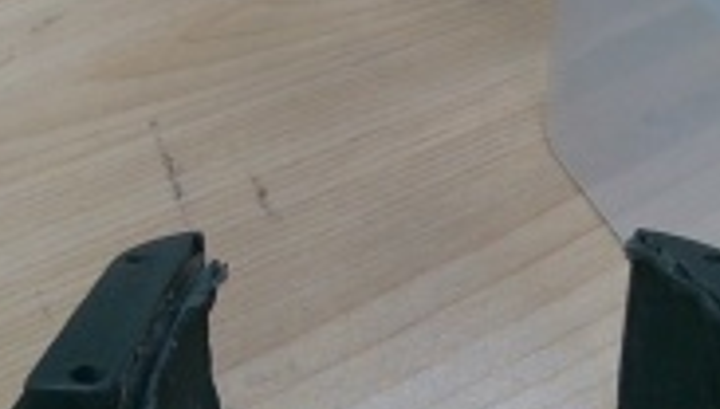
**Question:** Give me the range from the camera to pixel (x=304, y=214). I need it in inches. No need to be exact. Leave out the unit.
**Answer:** 9

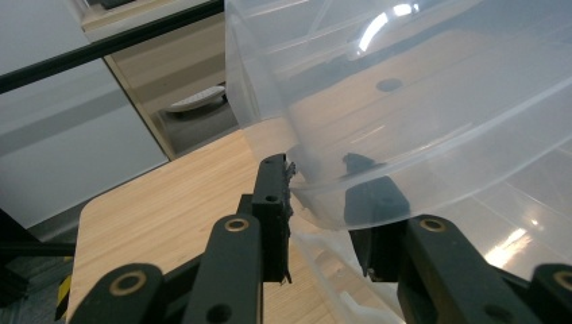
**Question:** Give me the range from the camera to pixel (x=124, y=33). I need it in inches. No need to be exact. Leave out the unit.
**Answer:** 35

